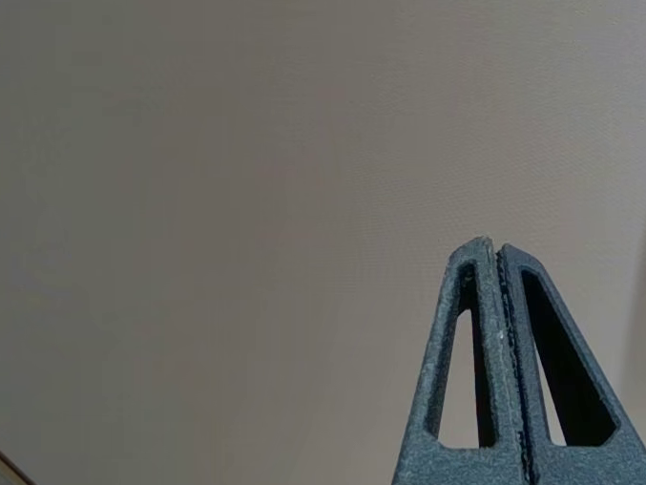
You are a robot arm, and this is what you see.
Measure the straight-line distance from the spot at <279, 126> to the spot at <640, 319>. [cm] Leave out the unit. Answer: 36.6
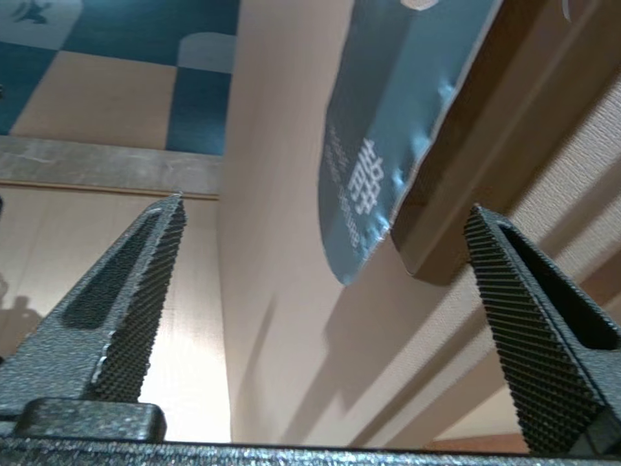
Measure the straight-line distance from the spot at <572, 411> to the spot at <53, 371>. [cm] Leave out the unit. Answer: 9.6
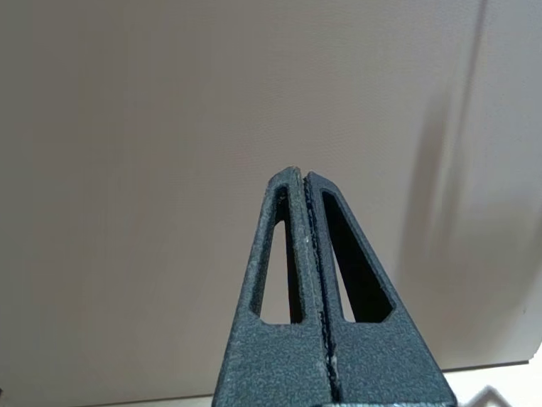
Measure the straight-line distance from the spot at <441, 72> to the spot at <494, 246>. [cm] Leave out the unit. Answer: 28.3
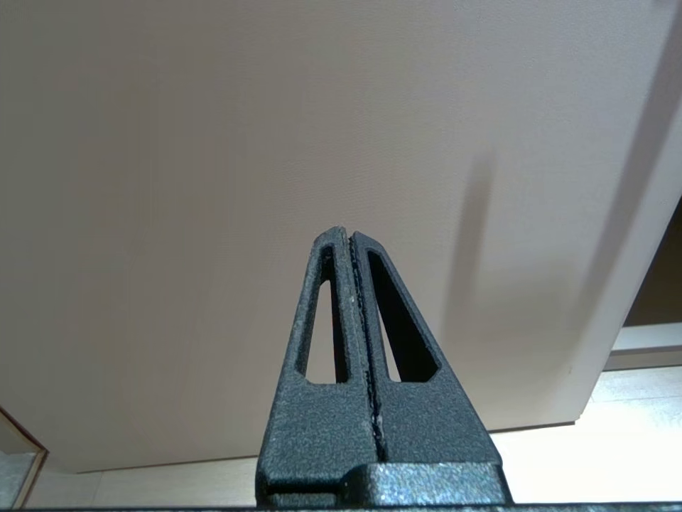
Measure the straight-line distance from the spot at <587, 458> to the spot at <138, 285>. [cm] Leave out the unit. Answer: 76.8
